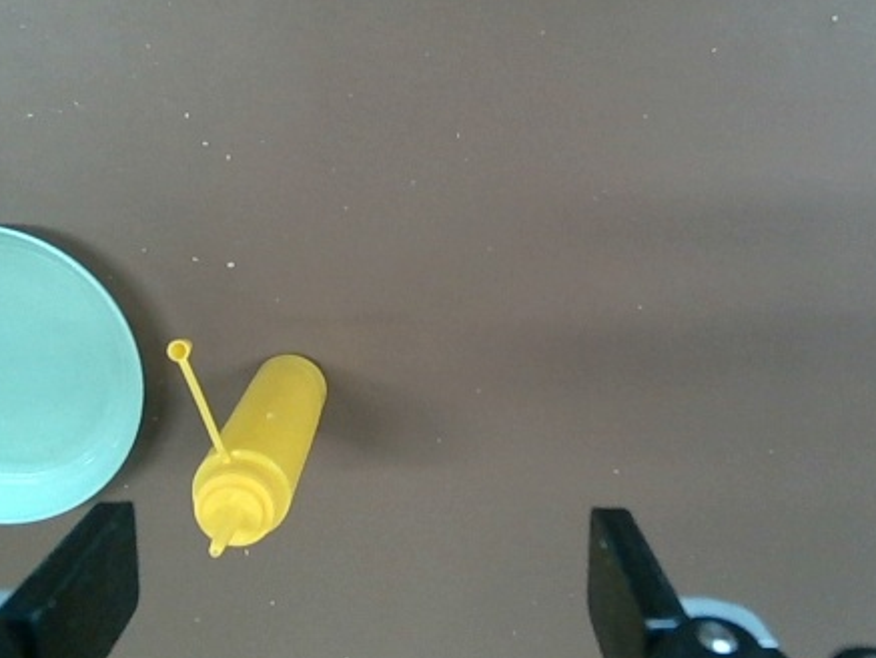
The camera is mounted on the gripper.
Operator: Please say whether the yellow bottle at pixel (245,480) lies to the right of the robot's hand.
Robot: no
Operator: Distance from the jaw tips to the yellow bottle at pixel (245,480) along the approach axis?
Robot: Approximately 0.188 meters.
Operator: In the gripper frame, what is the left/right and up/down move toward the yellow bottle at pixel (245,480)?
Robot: 0.069 meters to the left and 0.073 meters down.
